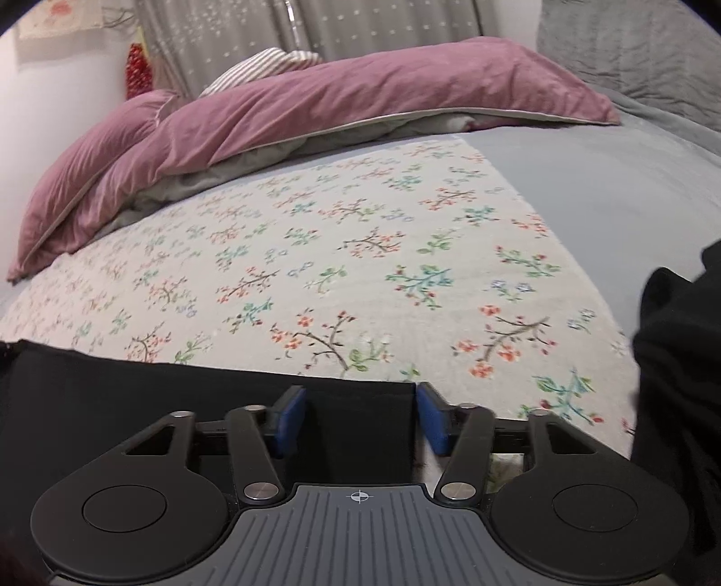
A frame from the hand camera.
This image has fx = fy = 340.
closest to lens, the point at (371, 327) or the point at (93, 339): The point at (371, 327)
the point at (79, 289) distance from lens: 0.407 m
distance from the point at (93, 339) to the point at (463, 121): 0.643 m
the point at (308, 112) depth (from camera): 0.532 m
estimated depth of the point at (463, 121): 0.514 m
